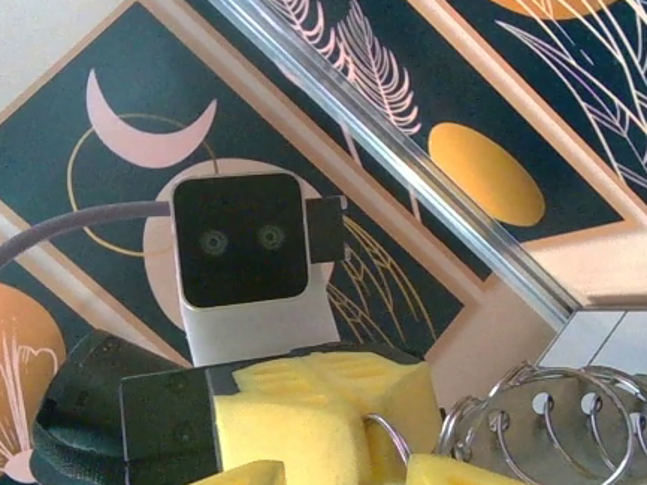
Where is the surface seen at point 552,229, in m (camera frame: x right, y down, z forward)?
(0.285, -0.016, 0.731)

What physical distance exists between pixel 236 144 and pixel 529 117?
15.11 inches

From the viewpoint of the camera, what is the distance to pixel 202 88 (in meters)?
0.800

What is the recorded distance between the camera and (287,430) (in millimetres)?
112

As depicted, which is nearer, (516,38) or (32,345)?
(516,38)

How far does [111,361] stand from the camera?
0.248m

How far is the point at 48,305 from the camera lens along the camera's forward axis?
0.729 metres

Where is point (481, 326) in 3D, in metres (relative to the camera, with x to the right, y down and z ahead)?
(0.227, 0.121, 0.839)

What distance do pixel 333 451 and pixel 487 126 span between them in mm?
609

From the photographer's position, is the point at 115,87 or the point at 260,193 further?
the point at 115,87

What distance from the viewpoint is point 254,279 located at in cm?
19.2

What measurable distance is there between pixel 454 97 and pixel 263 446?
1.985 feet

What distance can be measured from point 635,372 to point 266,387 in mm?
583

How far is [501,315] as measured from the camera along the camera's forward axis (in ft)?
2.772

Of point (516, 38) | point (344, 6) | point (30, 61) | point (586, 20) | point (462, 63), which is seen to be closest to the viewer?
point (586, 20)

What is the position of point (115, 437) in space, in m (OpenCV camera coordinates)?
(-0.082, 0.078, 0.231)

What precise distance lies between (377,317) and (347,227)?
0.131 metres

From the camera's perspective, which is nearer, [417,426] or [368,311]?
[417,426]

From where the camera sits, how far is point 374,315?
0.813 metres

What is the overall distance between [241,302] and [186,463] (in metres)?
0.052

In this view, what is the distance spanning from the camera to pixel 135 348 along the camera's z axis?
0.266 meters

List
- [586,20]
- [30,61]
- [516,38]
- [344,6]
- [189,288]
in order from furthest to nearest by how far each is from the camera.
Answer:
[30,61]
[344,6]
[516,38]
[586,20]
[189,288]

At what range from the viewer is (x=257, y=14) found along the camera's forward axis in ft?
2.633
